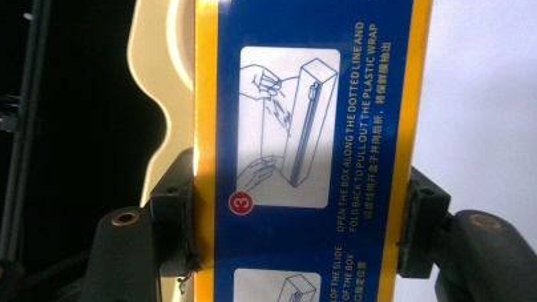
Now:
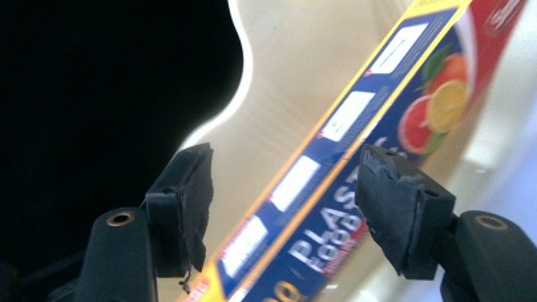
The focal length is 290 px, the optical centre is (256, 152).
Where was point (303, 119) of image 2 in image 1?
hidden
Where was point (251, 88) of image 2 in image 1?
[173, 123]
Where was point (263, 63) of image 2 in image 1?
[173, 107]
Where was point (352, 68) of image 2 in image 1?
hidden
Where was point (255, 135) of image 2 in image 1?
[185, 148]
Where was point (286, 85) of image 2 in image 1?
[191, 114]
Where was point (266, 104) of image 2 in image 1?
[184, 129]
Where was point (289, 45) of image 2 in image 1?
[183, 92]
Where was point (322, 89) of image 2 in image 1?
hidden
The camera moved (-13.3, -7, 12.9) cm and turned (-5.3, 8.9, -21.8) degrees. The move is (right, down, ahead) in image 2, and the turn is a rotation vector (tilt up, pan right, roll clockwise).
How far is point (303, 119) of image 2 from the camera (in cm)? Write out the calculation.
In image 1: hidden, so can't triangulate
Depth ≈ 23.5 cm
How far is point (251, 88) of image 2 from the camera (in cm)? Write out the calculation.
In image 1: (173, 123)
Lens distortion: small
Without the rotation = (173, 123) rotated by (5.3, -8.9, 21.8) degrees = (144, 54)
Disparity in x = 144 - 251 = -107 px
Pixels from centre = 144 - 256 = -112 px
Depth = (focal length × move right - pixels from centre × move ahead) / disparity = (290 × (-13.3) - (-112) × 12.9) / (-107) = (-3857 - (-1444.8)) / (-107) = -2412.2 / (-107) = 22.5 cm
